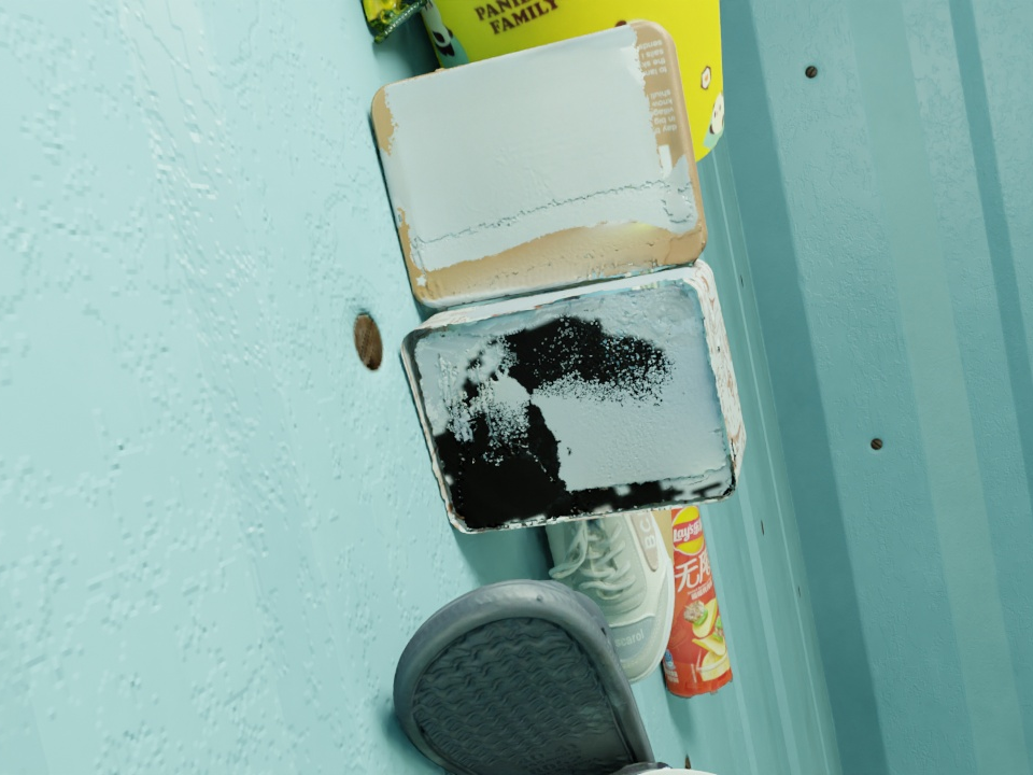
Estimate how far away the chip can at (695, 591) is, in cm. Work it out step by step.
Edges: (671, 509), (709, 693)
Physical size across the view ≈ 18.8 cm
Size in pixels = √((709 − 671)² + (693 − 509)²) = 188 px
Focal length ≈ 990 px
Depth = focal length × physical size ÷ size in pixels = 990 × 18.8 ÷ 188 = 99.0 cm
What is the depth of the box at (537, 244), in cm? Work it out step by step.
Edges: (508, 54), (592, 518)
Physical size across the view ≈ 26.9 cm
Size in pixels = √((592 − 508)² + (518 − 54)²) = 472 px
Depth = focal length × physical size ÷ size in pixels = 990 × 26.9 ÷ 472 = 56.4 cm
